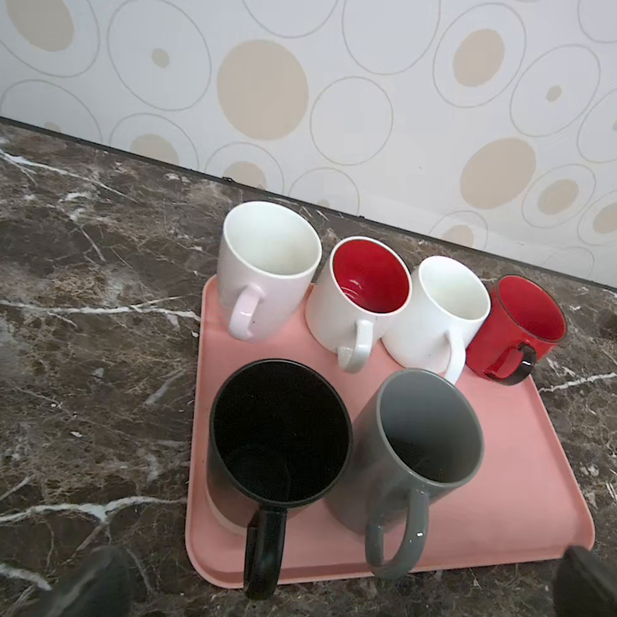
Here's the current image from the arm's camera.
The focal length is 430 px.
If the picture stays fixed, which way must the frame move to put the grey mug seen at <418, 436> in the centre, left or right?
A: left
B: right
B

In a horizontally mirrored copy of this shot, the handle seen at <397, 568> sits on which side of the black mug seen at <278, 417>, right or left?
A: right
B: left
B

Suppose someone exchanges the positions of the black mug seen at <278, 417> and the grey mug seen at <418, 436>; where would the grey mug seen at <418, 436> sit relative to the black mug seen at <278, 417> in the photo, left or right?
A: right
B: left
B

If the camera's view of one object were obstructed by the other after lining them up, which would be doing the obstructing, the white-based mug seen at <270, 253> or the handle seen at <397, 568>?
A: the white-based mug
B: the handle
B

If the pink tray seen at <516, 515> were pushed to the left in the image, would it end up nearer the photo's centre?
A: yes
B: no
A

